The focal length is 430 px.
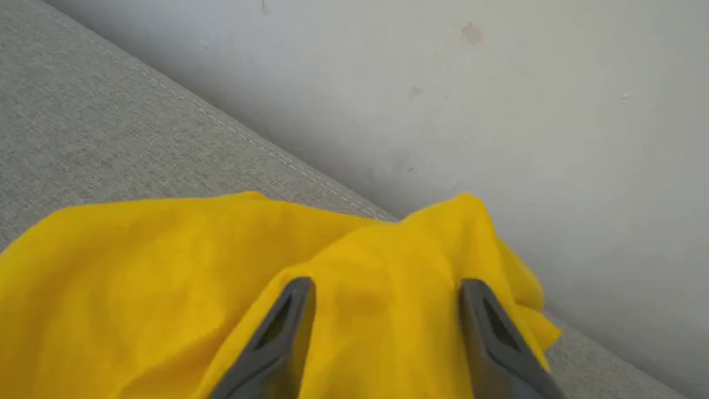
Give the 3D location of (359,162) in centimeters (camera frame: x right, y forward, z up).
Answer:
(0.3, 30.0, 2.5)

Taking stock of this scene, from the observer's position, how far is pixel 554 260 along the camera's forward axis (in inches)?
10.10

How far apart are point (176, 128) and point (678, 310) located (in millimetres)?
290

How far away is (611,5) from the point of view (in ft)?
0.500

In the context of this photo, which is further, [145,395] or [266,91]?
[266,91]

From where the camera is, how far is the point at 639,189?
0.633 ft

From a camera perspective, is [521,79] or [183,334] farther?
[521,79]

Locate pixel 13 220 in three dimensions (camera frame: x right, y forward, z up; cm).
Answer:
(-13.1, 17.1, -0.8)

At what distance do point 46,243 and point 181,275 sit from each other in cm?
4.2

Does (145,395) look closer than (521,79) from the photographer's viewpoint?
Yes

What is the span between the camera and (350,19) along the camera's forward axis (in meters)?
0.224

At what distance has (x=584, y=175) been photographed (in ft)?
0.674

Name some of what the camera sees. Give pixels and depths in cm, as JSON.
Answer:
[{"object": "wall", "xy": [617, 98], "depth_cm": 17.2}]

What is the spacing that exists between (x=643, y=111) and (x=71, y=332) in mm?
223

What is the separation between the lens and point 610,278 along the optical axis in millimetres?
241

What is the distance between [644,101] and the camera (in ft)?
0.548

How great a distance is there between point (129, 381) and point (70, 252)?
0.156 ft

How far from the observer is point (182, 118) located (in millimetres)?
226
